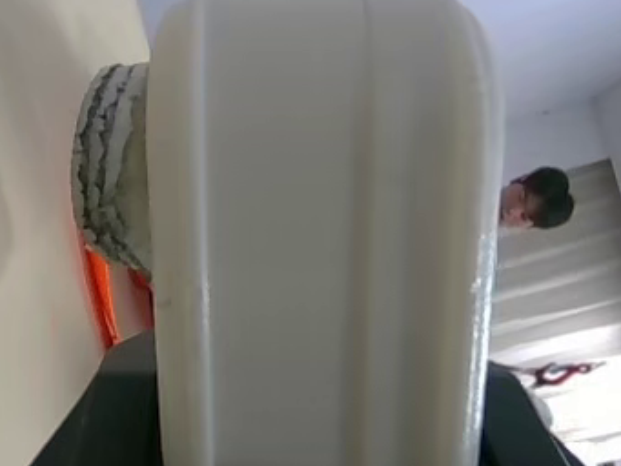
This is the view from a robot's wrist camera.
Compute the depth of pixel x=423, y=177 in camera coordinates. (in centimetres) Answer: 6.3 centimetres.
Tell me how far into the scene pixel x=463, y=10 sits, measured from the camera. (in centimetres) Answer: 6.9 centimetres.
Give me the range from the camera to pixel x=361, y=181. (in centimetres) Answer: 6.3 centimetres.
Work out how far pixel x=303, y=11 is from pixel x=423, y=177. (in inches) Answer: 0.7 inches.
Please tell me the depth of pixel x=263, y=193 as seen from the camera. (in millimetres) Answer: 62 millimetres.
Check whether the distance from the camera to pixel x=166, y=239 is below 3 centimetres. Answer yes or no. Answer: No.
